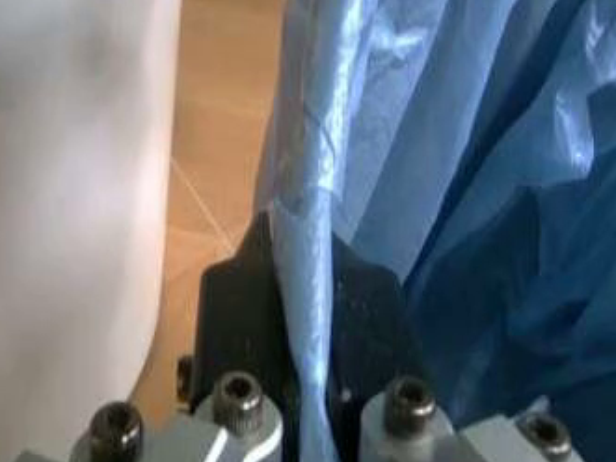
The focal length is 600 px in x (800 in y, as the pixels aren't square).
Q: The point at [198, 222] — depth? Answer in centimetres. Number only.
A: 58.3
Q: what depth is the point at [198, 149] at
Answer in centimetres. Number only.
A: 62.9
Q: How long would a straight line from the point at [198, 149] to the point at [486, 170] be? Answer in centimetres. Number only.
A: 44.7
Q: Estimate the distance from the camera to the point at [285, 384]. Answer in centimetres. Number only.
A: 10.0
